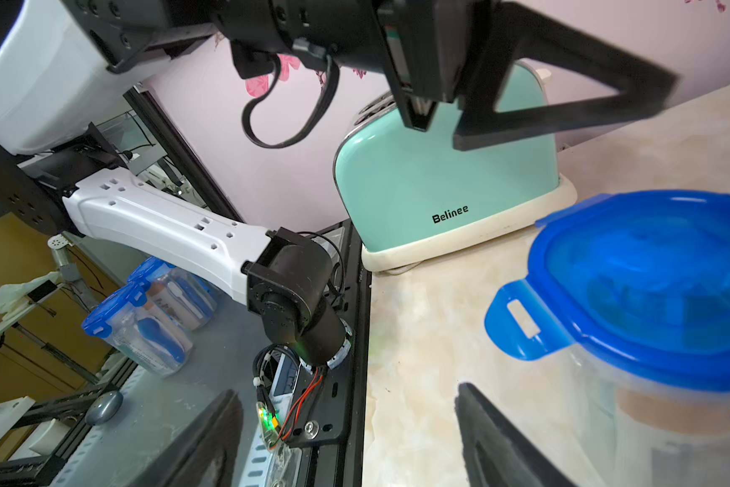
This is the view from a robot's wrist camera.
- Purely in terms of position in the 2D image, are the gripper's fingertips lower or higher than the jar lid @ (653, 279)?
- Lower.
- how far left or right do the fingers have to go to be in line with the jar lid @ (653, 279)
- Right: 0.116 meters.
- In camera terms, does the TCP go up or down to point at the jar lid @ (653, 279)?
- Up.
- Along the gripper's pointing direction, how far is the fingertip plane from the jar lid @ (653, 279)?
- About 0.029 meters.
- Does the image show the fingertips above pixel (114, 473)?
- Yes.
